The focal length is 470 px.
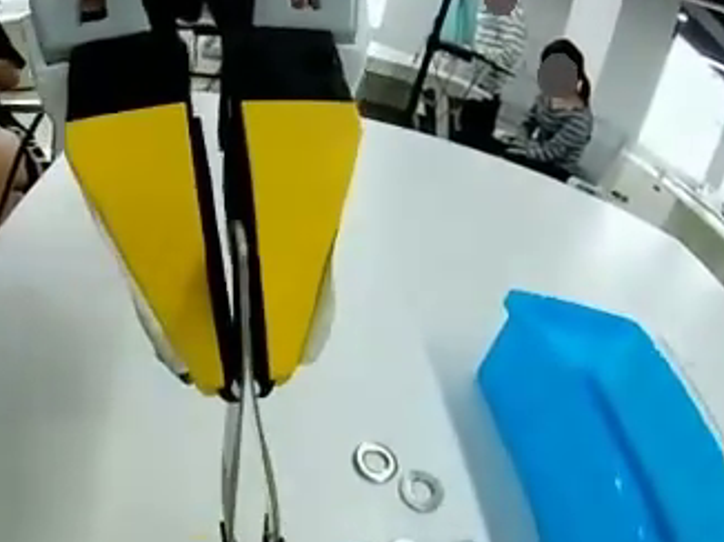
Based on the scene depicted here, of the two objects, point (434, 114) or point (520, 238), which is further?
point (434, 114)

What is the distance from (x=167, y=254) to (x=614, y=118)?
4563 millimetres

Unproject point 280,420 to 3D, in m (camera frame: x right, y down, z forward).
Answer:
(-0.033, 0.061, 0.182)

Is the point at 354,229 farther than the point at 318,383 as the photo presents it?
Yes

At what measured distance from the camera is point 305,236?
7.0 cm

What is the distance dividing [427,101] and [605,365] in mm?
2169

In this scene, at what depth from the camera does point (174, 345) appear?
0.06m

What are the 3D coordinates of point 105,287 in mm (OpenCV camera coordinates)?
(-131, 5, 217)

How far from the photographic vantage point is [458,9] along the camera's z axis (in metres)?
1.67

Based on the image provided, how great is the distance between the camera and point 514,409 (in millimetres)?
213

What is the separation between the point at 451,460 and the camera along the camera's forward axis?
0.19 metres

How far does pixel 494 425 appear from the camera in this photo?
223 mm

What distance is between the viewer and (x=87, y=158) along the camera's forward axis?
0.202 feet

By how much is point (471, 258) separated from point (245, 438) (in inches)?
10.21

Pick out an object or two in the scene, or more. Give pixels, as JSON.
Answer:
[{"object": "tweezers", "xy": [240, 412]}]

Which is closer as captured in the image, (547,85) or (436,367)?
(436,367)

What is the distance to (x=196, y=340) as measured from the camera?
6.2 centimetres

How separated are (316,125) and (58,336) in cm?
17.4
